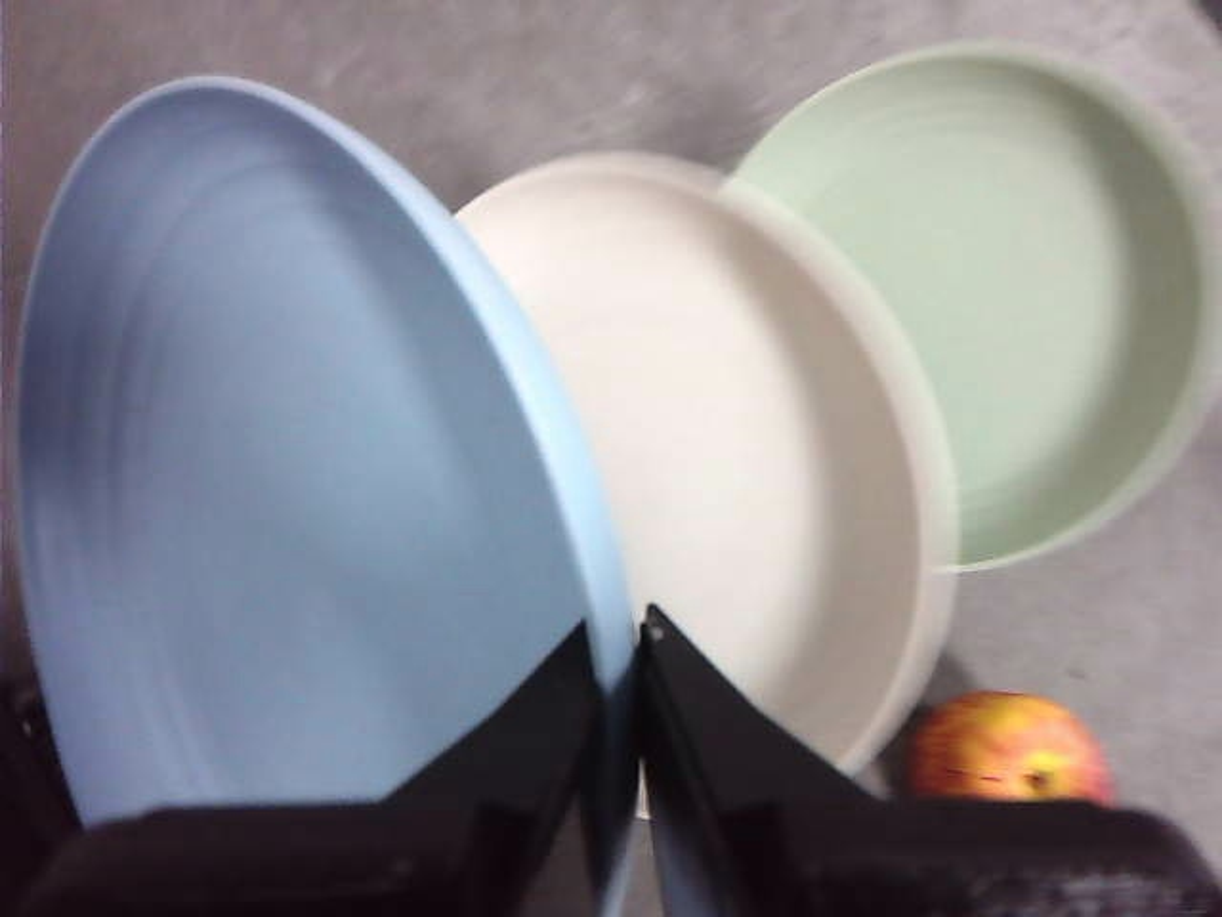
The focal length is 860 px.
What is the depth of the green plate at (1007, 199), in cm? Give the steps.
True size ≈ 17.9 cm
Edges: (898, 57), (1147, 487)
Size in the image = sqrt((1147 - 898)^2 + (487 - 57)^2) = 497 px
Distance from the camera = focal length * true size / size in the image = 860 * 17.9 / 497 = 31.0 cm
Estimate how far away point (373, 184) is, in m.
0.146
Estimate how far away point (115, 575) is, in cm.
23.1
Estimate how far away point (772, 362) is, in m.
0.230
